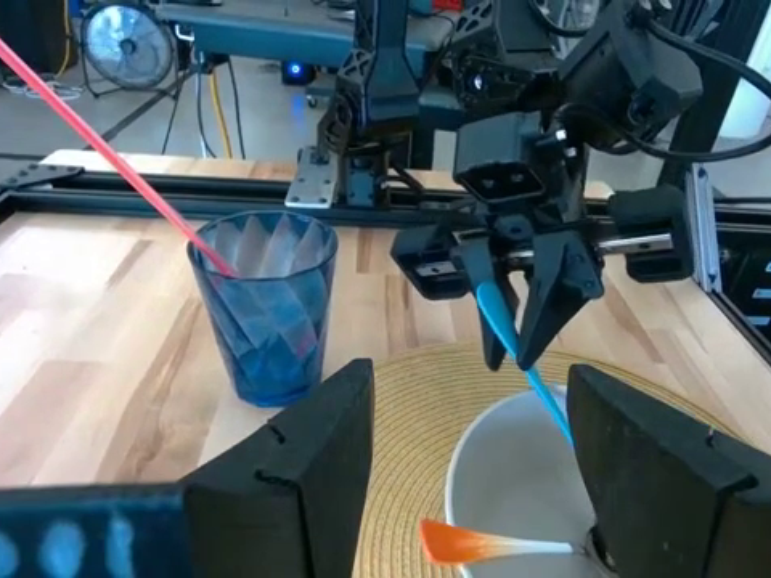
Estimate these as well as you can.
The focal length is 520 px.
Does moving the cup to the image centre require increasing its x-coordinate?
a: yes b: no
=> a
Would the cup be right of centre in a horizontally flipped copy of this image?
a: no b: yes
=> b
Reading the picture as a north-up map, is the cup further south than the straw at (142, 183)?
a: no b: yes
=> b
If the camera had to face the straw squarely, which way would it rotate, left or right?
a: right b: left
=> b
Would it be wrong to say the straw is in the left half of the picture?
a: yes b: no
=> b
